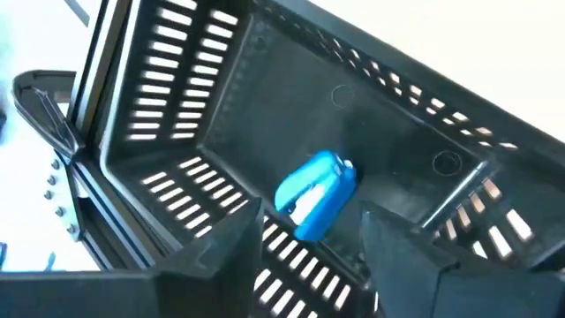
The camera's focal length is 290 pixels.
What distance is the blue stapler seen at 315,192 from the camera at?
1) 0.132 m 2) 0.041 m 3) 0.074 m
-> 1) 0.132 m
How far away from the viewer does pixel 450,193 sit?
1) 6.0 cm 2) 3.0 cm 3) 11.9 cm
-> 3) 11.9 cm
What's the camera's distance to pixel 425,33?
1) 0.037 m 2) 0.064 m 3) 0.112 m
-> 3) 0.112 m
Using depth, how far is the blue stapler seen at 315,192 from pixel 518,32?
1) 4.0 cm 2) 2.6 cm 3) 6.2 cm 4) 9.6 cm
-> 4) 9.6 cm
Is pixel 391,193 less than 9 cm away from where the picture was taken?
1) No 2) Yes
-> 1) No
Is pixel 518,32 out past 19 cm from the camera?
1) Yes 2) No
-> 2) No
